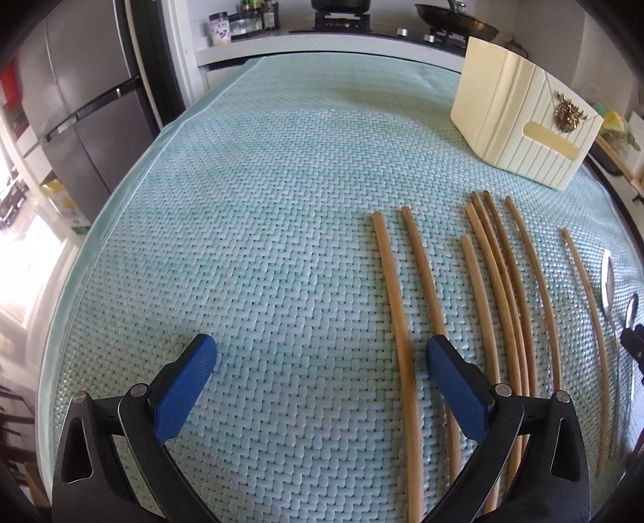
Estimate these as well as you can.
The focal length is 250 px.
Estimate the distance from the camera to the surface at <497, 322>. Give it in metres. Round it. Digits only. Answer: 0.11
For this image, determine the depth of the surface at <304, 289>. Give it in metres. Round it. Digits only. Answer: 0.13
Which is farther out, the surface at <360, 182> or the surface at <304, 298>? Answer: surface at <360, 182>
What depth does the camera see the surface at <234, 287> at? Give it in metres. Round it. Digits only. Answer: 0.13
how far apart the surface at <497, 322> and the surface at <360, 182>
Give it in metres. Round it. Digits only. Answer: 0.13
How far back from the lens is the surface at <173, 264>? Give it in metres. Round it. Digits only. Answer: 0.14
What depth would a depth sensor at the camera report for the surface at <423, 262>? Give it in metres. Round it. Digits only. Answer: 0.13
